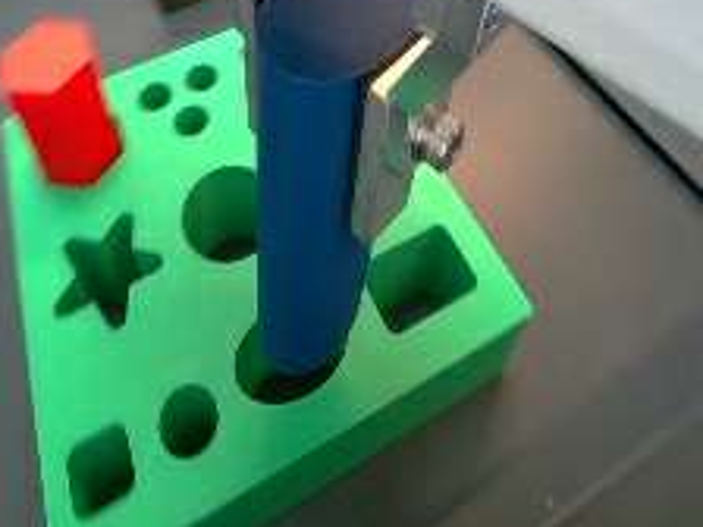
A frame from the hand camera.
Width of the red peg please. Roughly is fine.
Approx. 4 cm.
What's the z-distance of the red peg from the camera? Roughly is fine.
Approx. 25 cm.
